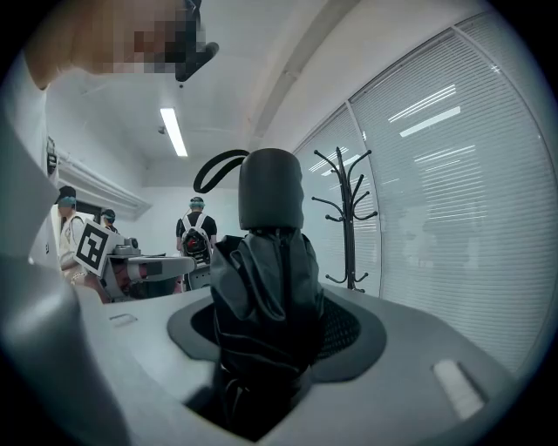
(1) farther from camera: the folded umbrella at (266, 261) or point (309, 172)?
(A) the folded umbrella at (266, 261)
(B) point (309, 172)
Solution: B
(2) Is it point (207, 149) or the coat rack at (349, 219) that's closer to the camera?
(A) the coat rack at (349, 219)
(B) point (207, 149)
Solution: A
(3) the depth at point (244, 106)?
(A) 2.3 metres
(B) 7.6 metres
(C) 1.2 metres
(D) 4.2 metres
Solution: A
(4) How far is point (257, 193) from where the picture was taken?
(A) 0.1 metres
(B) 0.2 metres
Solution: A
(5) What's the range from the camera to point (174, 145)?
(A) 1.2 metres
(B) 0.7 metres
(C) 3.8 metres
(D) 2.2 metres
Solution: D
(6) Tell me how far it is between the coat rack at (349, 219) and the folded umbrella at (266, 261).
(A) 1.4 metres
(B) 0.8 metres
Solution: B
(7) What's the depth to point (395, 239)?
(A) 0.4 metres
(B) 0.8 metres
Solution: B
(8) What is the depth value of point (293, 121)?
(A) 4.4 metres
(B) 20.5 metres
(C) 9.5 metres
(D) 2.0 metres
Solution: D
